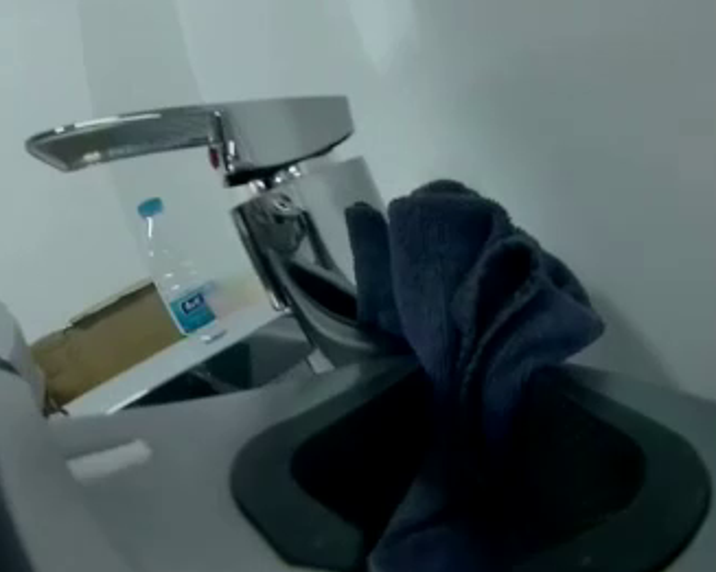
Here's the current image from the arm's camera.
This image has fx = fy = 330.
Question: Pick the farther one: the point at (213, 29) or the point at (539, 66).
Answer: The point at (213, 29)

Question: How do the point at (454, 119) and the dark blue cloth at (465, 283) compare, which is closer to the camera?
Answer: The dark blue cloth at (465, 283)

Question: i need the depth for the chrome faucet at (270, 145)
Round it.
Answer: 0.10 m

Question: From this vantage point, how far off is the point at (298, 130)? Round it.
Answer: 0.10 m

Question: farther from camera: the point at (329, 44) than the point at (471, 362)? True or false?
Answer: True

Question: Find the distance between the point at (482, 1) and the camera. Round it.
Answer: 0.08 m

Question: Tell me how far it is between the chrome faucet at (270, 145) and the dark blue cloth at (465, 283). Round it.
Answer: 0.07 m

